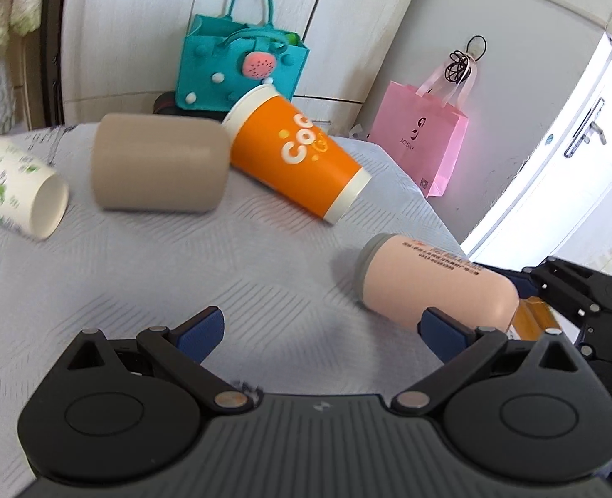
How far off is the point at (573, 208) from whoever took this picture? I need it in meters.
~0.907 m
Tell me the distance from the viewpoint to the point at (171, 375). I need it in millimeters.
~71 mm
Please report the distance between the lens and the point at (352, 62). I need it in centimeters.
~91.8 cm
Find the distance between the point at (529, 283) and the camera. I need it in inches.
~6.8 in
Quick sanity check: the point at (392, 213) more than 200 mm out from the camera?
yes
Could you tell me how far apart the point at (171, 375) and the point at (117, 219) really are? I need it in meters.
~0.195 m
